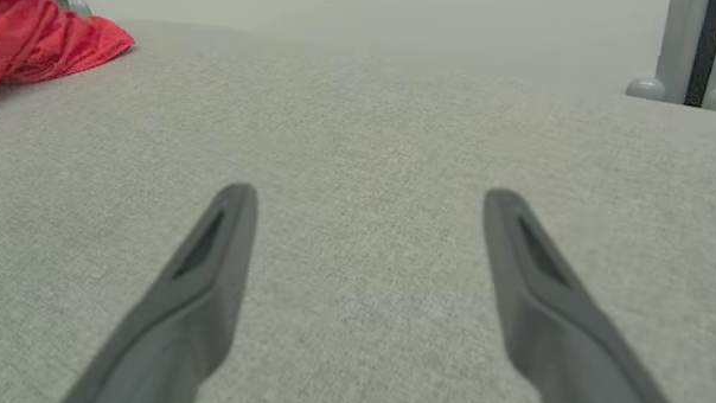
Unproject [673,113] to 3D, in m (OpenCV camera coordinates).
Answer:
(0.186, -0.052, 0.330)

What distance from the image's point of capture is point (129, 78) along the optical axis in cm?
42.8

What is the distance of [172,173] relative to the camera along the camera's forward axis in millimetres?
308

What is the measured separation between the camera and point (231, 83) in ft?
1.327

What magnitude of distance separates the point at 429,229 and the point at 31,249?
18.4cm

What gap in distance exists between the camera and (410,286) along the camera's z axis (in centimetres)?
22.5

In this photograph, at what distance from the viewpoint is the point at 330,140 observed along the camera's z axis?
320 millimetres

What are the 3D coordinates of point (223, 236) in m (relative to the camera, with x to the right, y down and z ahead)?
(-0.021, 0.005, 0.091)

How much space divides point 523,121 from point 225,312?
27.5cm

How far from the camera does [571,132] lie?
31.4 centimetres

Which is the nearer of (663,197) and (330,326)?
(330,326)

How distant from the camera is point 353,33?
774 millimetres

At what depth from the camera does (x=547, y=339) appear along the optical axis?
0.256ft

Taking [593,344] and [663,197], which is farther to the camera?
[663,197]

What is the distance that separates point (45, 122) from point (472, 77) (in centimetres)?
28.6

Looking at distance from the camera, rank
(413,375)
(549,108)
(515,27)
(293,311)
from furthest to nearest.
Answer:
(515,27) → (549,108) → (293,311) → (413,375)

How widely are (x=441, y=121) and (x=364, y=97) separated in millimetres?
61

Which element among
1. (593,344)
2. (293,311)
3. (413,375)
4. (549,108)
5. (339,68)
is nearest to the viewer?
(593,344)

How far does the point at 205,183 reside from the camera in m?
0.297

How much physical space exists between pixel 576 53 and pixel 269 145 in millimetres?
446

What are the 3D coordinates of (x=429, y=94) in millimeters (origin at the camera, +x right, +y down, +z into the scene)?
(46, -70, 369)

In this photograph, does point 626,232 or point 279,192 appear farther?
point 279,192
